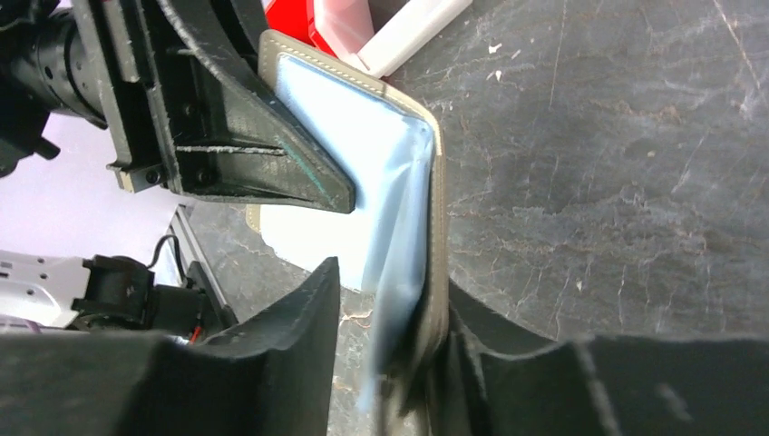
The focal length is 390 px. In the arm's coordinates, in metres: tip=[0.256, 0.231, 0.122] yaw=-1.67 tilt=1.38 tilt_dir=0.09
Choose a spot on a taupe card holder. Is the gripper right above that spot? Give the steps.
Taupe card holder: pixel (278, 45)
Going straight down, the gripper lands at: (517, 305)
Gap right in the picture ~ -0.006 m
Gap up in the picture ~ 0.079 m
Picture right, in the arm's axes = (cos(yaw), sin(yaw)) = (cos(-1.67), sin(-1.67)) = (-0.099, -0.995)
Picture up, in the arm's axes = (-sin(yaw), cos(yaw)) = (0.995, -0.099)
Move = gap right * picture right + gap up * picture up = -0.006 * (-0.099, -0.995) + 0.079 * (0.995, -0.099) = (0.079, -0.002) m
Goal = tip + move = (0.256, 0.231) + (0.079, -0.002) = (0.335, 0.229) m
Distance to move = sqrt(0.079**2 + (-0.002)**2) = 0.079 m
Lined up (within 0.02 m)? 0.079 >= 0.02, so no
